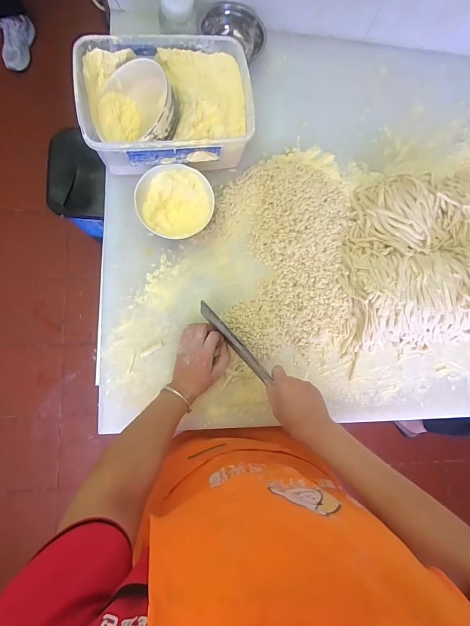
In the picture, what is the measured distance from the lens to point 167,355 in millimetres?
609

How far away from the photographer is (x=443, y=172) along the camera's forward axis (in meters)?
0.719

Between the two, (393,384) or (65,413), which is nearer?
(393,384)

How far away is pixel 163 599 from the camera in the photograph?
18.8 cm

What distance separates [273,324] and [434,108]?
632 millimetres

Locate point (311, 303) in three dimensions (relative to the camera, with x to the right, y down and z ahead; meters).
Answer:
(0.157, -0.020, 0.635)

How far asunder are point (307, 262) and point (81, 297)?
3.591 ft

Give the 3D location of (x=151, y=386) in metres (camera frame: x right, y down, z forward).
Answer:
(-0.166, 0.146, 0.613)

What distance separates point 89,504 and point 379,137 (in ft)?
2.853

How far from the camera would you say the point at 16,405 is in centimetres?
126.8

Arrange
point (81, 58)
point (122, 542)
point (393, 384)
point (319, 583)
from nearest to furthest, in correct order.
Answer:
point (319, 583), point (122, 542), point (81, 58), point (393, 384)

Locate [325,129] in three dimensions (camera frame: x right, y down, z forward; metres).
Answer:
(0.206, -0.418, 0.700)

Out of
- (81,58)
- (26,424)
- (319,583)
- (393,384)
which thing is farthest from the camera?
(26,424)

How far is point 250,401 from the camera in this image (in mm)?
627

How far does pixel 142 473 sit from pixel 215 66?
699mm

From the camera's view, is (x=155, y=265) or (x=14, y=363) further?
(x=14, y=363)

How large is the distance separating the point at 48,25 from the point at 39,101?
1.209 ft

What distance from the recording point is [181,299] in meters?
0.625

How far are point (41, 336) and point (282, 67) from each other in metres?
1.303

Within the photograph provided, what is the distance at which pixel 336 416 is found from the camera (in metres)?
0.641

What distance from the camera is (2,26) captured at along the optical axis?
1.296 metres

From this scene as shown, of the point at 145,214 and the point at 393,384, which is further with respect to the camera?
the point at 393,384

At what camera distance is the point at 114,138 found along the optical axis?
59.5cm
